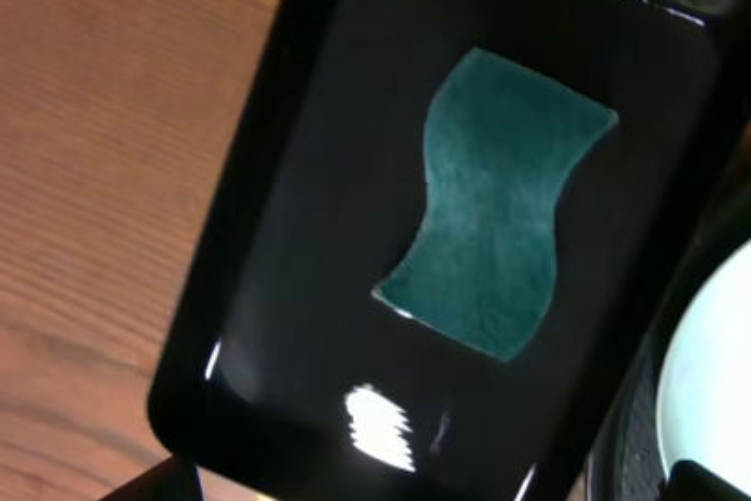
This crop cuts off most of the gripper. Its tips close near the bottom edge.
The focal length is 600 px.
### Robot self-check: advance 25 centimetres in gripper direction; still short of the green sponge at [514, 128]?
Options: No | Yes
No

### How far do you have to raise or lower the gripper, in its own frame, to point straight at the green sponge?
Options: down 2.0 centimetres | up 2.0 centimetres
up 2.0 centimetres

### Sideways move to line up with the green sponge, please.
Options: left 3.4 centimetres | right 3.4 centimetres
right 3.4 centimetres

